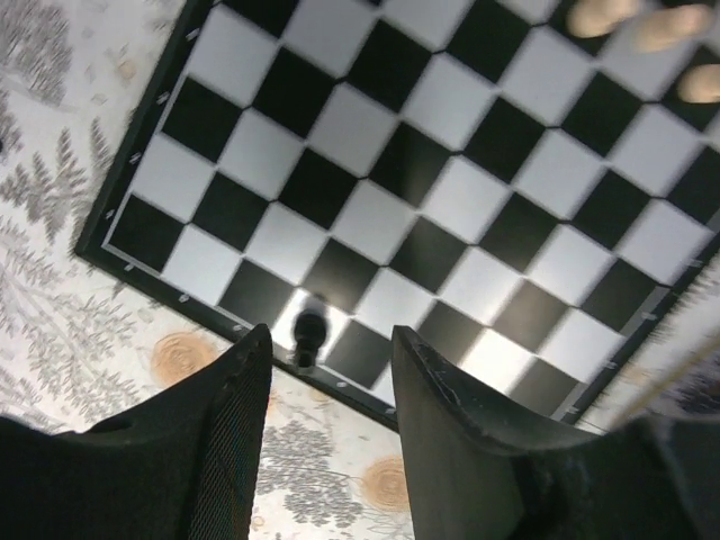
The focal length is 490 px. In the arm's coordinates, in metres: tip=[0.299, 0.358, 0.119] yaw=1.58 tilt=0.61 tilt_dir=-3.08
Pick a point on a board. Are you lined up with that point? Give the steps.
Board: pixel (448, 168)
Going straight down, the gripper lands at: (342, 261)
Gap right in the picture ≈ 0.049 m
Gap up in the picture ≈ 0.045 m
Picture right, in the arm's axes = (cos(yaw), sin(yaw)) = (cos(1.58), sin(1.58)) = (-0.009, 1.000)
Picture up, in the arm's axes = (-sin(yaw), cos(yaw)) = (-1.000, -0.009)
Move = gap right × picture right + gap up × picture up = 0.049 × (-0.009, 1.000) + 0.045 × (-1.000, -0.009) = (-0.045, 0.049) m
Goal = tip + move = (0.299, 0.358) + (-0.045, 0.049) = (0.254, 0.407) m
Length of the move = √((-0.045)² + 0.049²) = 0.067 m
Lined up (within 0.02 m)? 0.067 ≥ 0.02, so no
